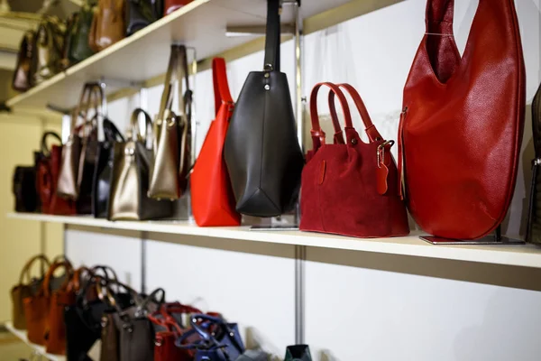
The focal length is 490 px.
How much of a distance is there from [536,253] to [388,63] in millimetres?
682

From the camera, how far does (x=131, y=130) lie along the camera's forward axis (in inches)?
67.7

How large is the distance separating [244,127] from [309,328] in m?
0.64

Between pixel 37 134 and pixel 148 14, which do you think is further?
pixel 37 134

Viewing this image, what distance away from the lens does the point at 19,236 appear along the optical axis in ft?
14.9

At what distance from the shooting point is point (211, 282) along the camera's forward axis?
6.08 ft

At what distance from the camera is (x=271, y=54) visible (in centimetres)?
121

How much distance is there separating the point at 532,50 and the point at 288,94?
1.74 ft

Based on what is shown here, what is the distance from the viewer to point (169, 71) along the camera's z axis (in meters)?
1.65

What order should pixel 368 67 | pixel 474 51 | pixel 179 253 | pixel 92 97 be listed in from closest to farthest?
pixel 474 51, pixel 368 67, pixel 179 253, pixel 92 97

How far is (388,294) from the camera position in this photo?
124cm

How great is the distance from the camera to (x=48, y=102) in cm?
271

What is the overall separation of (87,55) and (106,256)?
3.44 feet

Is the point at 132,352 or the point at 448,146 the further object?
the point at 132,352

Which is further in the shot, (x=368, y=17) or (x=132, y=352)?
(x=132, y=352)

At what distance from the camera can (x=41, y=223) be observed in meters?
4.69

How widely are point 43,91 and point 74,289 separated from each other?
3.20ft

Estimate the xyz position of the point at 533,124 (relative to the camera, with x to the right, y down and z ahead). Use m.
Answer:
(0.43, -0.09, 0.79)

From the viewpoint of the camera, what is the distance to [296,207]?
1375 mm

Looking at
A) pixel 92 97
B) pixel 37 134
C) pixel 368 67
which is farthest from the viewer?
pixel 37 134

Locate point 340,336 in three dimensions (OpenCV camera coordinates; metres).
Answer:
(0.19, 0.43, 1.35)

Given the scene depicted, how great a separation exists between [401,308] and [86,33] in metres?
1.73

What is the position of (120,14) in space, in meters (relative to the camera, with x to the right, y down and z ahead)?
(-0.57, -0.62, 1.84)
